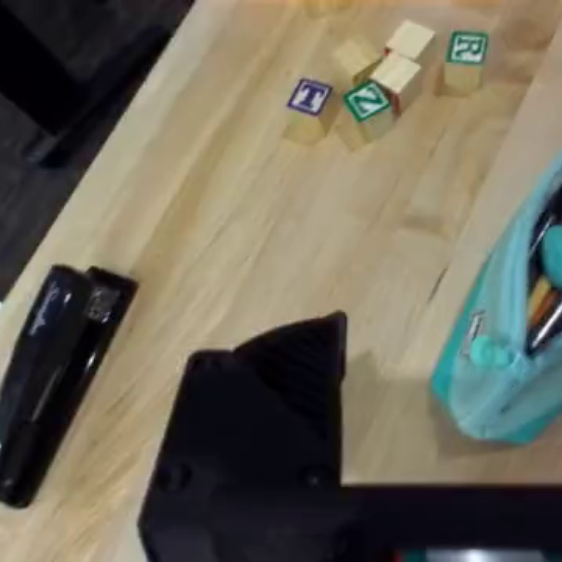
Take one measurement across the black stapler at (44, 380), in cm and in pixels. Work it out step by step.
Actual size ≈ 6.1 cm
Endpoints: (9, 363), (81, 398)
Apparent size = √((81 − 9)² + (398 − 363)²) = 80 px
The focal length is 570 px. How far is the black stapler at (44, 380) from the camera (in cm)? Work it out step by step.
Distance from the camera = focal length × actual size / apparent size = 570 × 6.1 / 80 = 43.5 cm
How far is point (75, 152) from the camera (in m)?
1.587
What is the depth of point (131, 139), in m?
0.498
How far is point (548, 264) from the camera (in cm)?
37.0
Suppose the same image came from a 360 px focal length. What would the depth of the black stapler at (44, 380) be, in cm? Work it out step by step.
Distance from the camera = focal length × actual size / apparent size = 360 × 6.1 / 80 = 27.4 cm
